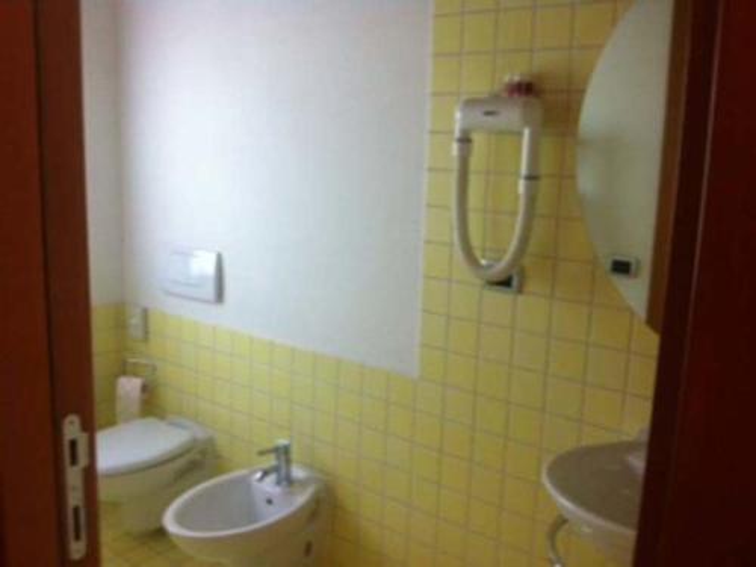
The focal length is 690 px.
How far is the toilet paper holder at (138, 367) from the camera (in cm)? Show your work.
Edges: (123, 365), (156, 368)
Real size ≈ 14.1 cm
Size in pixels = √((156 − 123)² + (368 − 365)²) = 33 px
Depth = focal length × real size / size in pixels = 690 × 14.1 / 33 = 294.8 cm
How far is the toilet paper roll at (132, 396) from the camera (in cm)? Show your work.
Edges: (130, 375), (130, 420)
Real size ≈ 18.9 cm
Size in pixels = 420 − 375 = 45 px
Depth = focal length × real size / size in pixels = 690 × 18.9 / 45 = 289.8 cm
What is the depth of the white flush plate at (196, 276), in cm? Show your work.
Edges: (161, 279), (223, 279)
Real size ≈ 24.0 cm
Size in pixels = 223 − 161 = 62 px
Depth = focal length × real size / size in pixels = 690 × 24.0 / 62 = 267.1 cm
